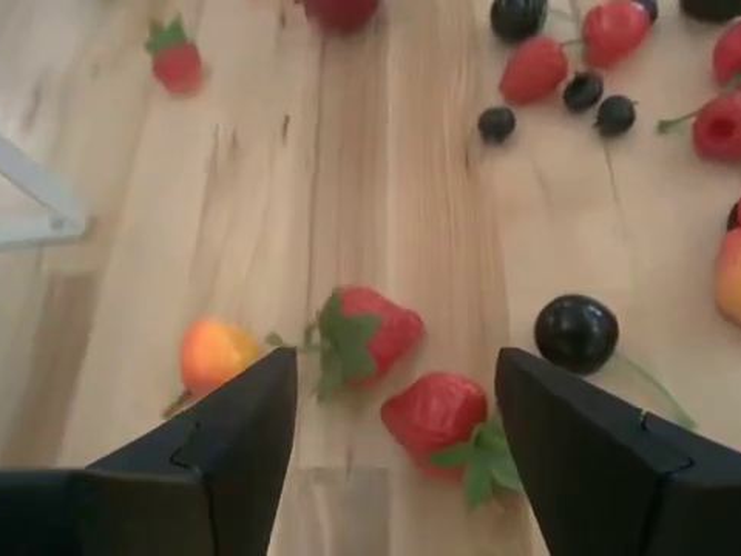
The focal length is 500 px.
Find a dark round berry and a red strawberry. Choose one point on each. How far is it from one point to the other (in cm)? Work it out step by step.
Dark round berry: at (584, 87), depth ≈ 19.9 cm
Red strawberry: at (536, 70), depth ≈ 20.1 cm
Offset in the image plane ≈ 2.0 cm
Depth offset = 20.1 - 19.9 = 0.2 cm
Straight-line distance = √(offset in the image plane² + depth offset²) = √(2.0² + 0.2²) = 2.0 cm
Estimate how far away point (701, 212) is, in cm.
17.7
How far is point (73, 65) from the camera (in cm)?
30.2
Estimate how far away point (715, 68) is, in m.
0.194
